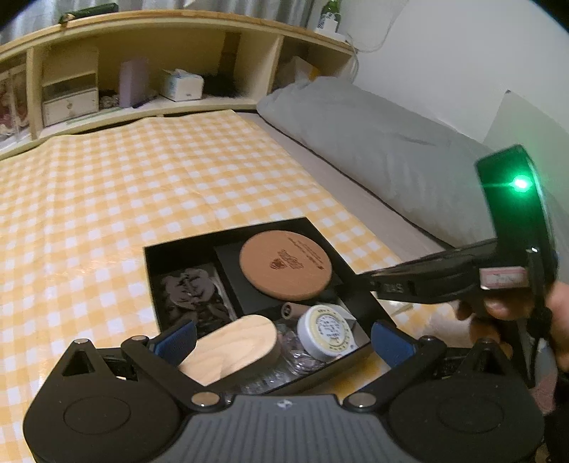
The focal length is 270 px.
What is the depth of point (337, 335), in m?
0.224
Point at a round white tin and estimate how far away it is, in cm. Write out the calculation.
Location: (325, 329)
Endpoints: (310, 307), (338, 358)
Size in the image = sqrt((338 - 310)^2 + (358 - 307)^2) = 58 px
Physical size: about 5.1 cm
Depth = focal length * physical size / size in the image = 270 * 5.1 / 58 = 23.7 cm
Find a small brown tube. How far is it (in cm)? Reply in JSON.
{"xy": [294, 308], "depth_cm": 24.1}
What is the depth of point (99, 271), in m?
0.276
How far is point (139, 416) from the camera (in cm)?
4.8
